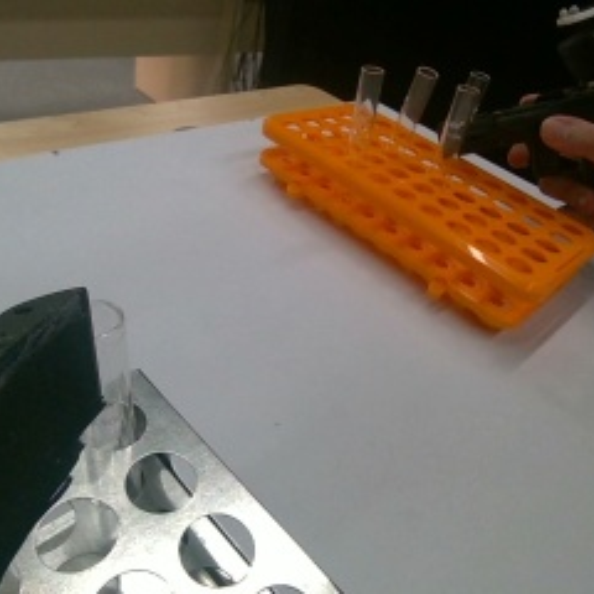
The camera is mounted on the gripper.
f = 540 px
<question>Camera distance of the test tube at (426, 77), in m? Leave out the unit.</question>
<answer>0.361</answer>
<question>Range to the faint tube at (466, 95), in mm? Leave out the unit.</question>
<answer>352</answer>
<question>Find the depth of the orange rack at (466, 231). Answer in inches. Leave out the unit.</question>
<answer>13.8</answer>
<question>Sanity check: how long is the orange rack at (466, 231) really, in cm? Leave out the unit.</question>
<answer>23.9</answer>
